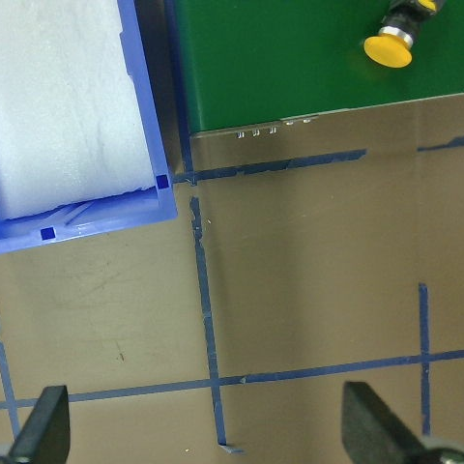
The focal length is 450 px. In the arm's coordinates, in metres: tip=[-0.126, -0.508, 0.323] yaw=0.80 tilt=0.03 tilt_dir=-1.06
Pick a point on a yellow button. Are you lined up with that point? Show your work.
Yellow button: at (389, 50)
Going straight down, the gripper lands at: (183, 242)
Error right in the image: about 0.164 m
Error up in the image: about 0.170 m
Image right, in the arm's axes = (cos(yaw), sin(yaw)) = (cos(0.80), sin(0.80)) = (0.697, 0.717)
Image up, in the arm's axes = (-sin(yaw), cos(yaw)) = (-0.717, 0.697)
Move = error right * image right + error up * image up = 0.164 * (0.697, 0.717) + 0.170 * (-0.717, 0.697) = (-0.008, 0.236) m
New position = tip + move = (-0.126, -0.508) + (-0.008, 0.236) = (-0.134, -0.272) m
Distance to move = sqrt((-0.008)^2 + 0.236^2) = 0.236 m
Lined up (within 0.02 m)? 0.236 >= 0.02, so no
